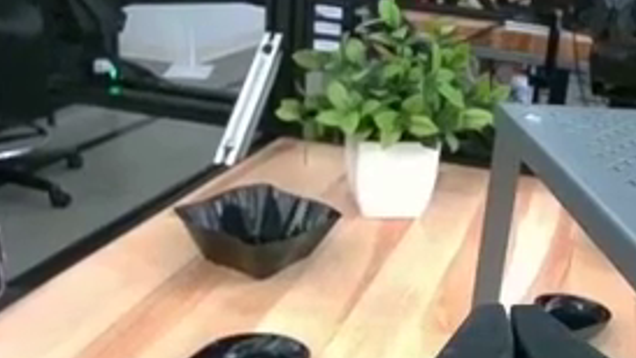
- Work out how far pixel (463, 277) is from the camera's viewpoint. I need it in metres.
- 0.513 metres
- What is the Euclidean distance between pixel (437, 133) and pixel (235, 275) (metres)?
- 0.193 metres
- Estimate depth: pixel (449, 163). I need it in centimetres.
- 72.8 centimetres
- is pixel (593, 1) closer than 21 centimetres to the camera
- no
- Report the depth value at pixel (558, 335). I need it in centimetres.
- 8.7 centimetres
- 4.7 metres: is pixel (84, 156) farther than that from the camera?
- no
